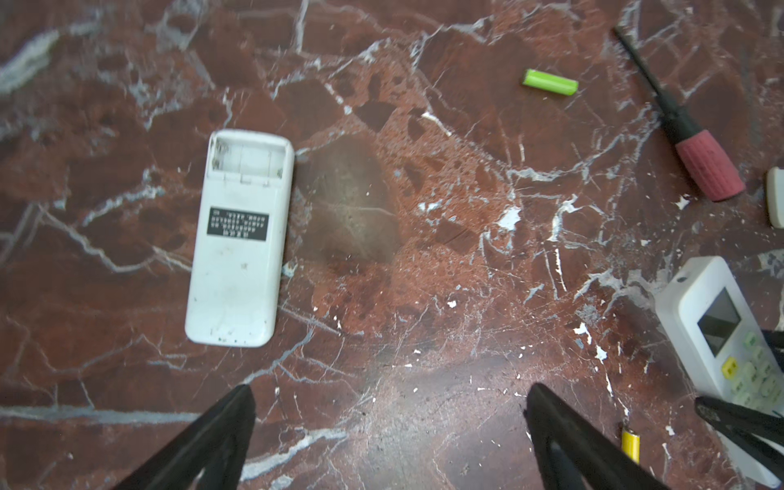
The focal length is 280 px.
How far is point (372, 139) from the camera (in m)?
0.211
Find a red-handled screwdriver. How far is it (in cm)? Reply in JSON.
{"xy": [711, 169], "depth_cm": 22.0}
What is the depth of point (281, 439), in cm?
19.2
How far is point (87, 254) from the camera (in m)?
0.187
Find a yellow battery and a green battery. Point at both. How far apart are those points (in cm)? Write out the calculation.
Yellow battery: pixel (630, 439), depth ~ 21.0 cm
Green battery: pixel (543, 80), depth ~ 22.0 cm
Offset in the image plane ~ 26.9 cm
Depth offset = 22.0 - 21.0 = 1.0 cm
Total distance = sqrt(offset in the image plane**2 + depth offset**2) = sqrt(26.9**2 + 1.0**2) = 26.9 cm
